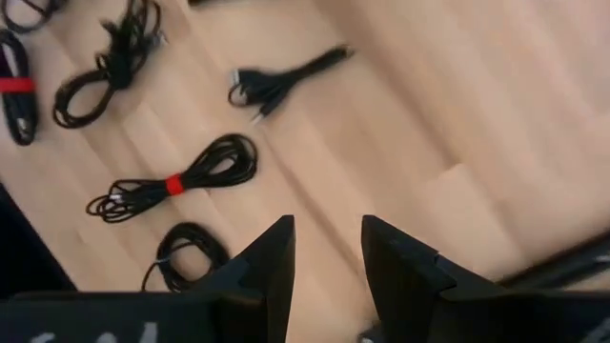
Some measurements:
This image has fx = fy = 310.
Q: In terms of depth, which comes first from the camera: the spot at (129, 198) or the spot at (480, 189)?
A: spot at (480, 189)
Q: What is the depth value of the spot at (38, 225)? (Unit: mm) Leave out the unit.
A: 407
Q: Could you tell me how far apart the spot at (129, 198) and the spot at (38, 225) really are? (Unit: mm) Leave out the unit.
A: 174
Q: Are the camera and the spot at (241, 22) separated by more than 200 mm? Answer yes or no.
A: Yes
